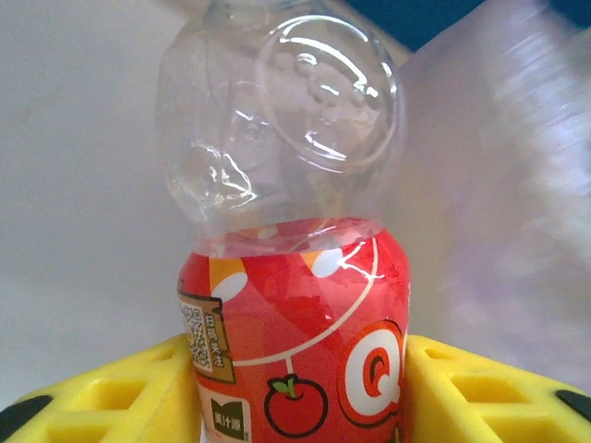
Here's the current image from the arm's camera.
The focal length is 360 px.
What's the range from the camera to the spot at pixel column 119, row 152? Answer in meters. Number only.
0.370
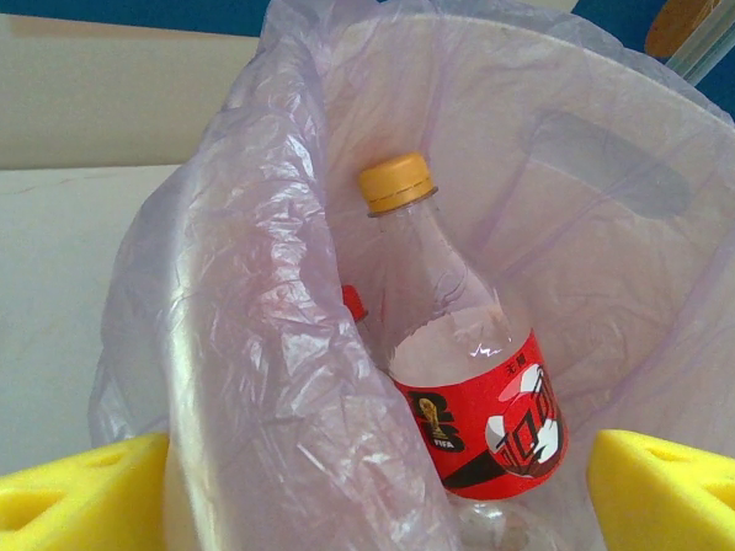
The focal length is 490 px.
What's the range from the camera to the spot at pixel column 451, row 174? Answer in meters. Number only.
0.234
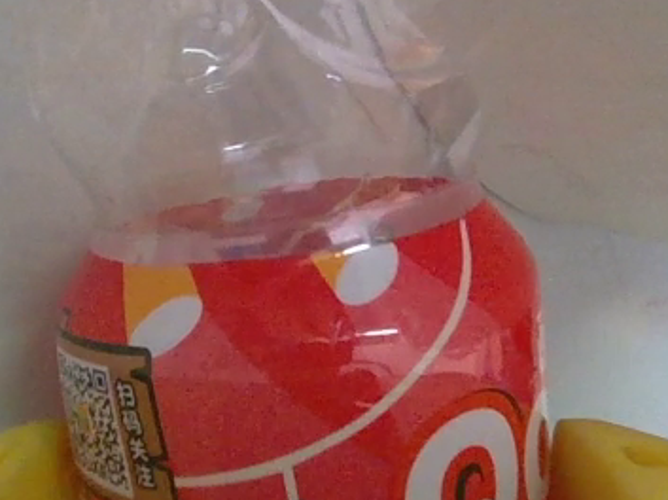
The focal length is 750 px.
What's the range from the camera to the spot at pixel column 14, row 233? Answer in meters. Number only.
0.101
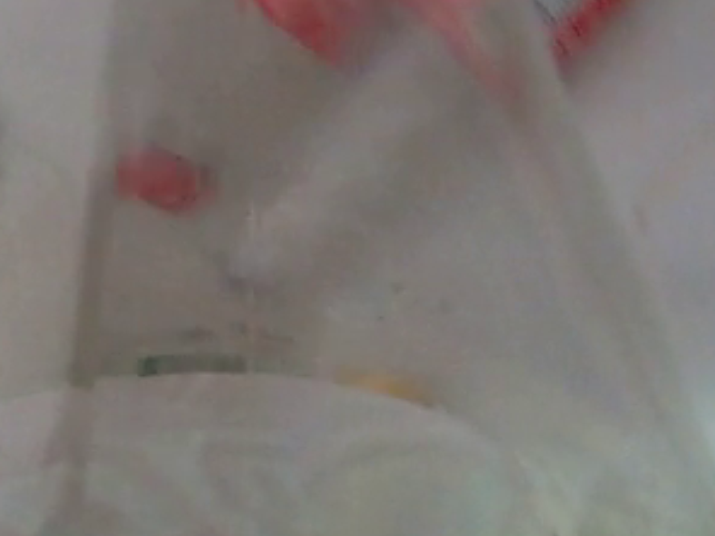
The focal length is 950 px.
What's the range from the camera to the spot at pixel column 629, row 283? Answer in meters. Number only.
0.330
